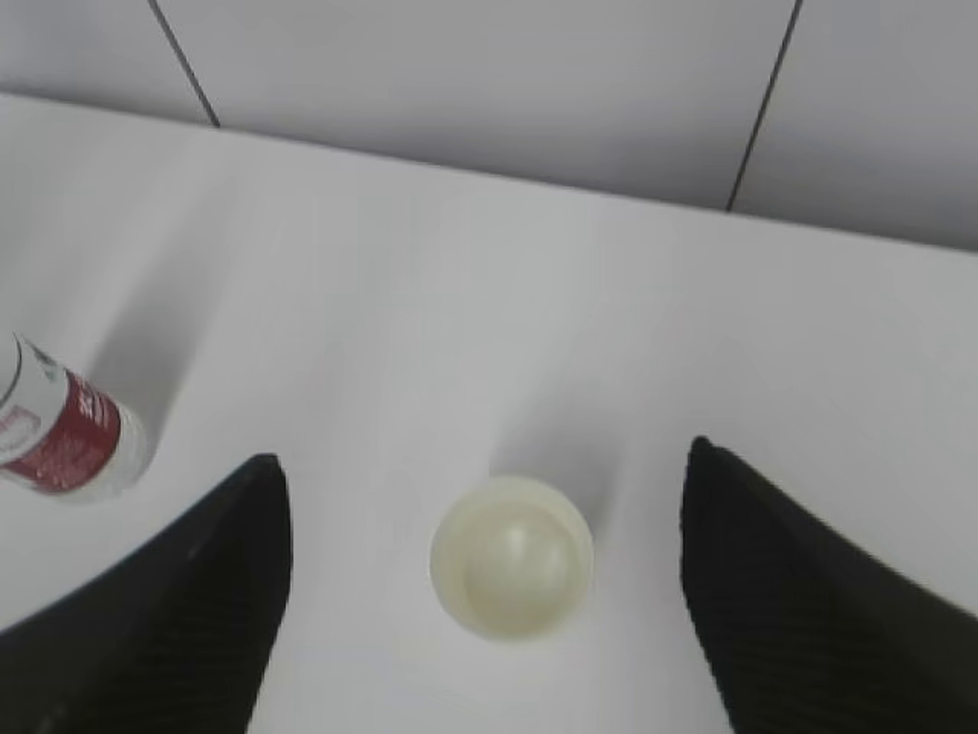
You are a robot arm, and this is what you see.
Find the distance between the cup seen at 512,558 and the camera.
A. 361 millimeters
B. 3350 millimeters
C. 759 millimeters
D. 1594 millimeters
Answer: A.
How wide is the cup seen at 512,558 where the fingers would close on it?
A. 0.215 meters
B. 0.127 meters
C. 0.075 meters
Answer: C.
